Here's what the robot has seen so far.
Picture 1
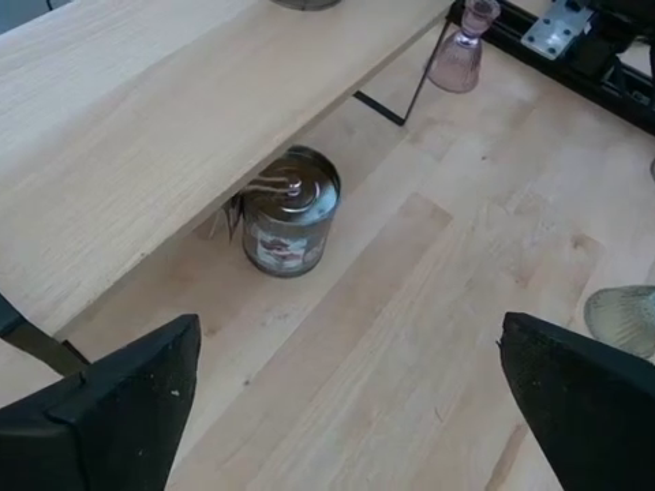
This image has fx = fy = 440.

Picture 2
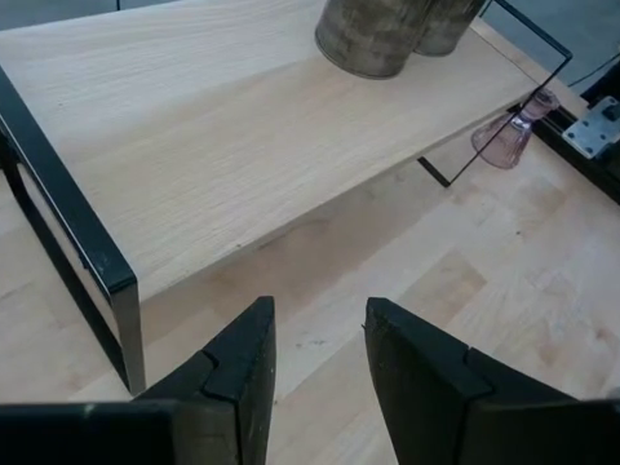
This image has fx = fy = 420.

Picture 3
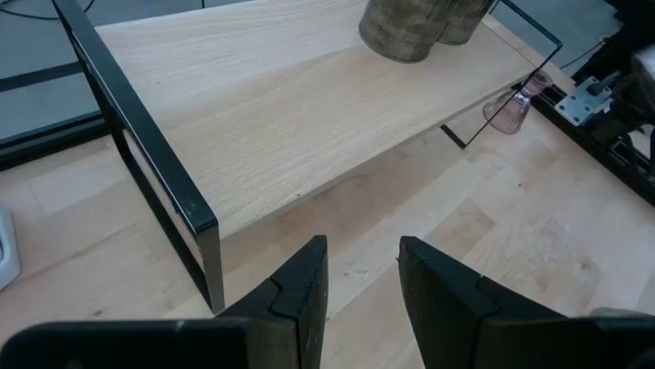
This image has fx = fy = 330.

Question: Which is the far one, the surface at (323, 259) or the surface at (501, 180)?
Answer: It's the surface at (501, 180).

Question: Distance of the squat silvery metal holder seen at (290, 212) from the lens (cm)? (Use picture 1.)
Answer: The depth is 33 centimetres.

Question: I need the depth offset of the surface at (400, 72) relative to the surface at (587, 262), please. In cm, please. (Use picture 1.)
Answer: The surface at (400, 72) sits 10 centimetres further back.

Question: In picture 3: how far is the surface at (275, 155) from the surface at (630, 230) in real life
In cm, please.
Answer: Best guess: 56 centimetres.

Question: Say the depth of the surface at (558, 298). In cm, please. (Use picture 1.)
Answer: The surface at (558, 298) sits about 43 centimetres away.

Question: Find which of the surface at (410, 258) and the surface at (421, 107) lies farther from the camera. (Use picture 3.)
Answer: It's the surface at (421, 107).

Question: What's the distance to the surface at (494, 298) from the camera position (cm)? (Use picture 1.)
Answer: The surface at (494, 298) sits about 42 centimetres away.

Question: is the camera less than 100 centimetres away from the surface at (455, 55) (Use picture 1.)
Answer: Yes.

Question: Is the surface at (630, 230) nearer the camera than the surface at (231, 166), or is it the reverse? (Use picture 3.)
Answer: The nearer one is the surface at (231, 166).

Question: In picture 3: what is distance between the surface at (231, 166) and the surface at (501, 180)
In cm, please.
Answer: 41 centimetres or so.

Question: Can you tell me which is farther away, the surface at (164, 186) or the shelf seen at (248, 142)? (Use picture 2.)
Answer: The shelf seen at (248, 142).

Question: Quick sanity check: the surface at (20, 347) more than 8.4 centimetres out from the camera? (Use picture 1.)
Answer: Yes.

